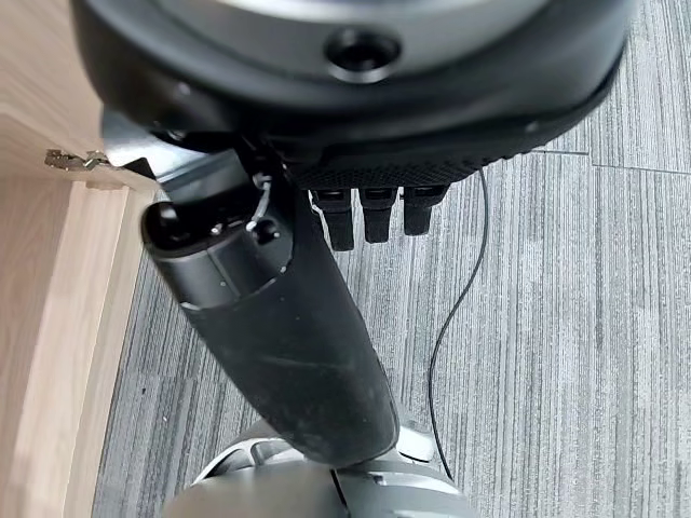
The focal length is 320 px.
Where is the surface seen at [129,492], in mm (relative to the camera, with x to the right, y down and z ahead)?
(-318, 327, 475)

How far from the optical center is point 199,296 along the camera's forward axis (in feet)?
0.223

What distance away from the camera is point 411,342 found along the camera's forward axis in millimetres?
477

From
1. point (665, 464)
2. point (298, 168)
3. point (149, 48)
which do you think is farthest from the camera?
point (665, 464)

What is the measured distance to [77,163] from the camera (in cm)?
41.4

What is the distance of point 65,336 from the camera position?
453 millimetres

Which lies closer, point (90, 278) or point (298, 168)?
point (298, 168)

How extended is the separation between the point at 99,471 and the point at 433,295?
563 millimetres

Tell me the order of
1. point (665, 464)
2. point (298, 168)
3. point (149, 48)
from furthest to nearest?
1. point (665, 464)
2. point (298, 168)
3. point (149, 48)

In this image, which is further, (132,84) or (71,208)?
(71,208)

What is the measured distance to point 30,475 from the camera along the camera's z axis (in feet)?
1.402

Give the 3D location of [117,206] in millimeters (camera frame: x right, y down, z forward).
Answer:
(-335, -93, 479)

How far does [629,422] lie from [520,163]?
0.398 meters

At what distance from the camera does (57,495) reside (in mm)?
426

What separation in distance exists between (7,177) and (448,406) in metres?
0.719

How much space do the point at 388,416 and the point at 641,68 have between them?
71.2 cm

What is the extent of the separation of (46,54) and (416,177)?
0.347 meters

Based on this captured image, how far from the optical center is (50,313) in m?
0.457

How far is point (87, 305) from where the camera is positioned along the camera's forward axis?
45.8 centimetres

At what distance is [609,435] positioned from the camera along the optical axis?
17.46 inches

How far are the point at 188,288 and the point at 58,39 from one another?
31.1 centimetres

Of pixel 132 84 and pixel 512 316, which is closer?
pixel 132 84

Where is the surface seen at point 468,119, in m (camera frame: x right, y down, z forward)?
(0.019, -0.024, 0.051)
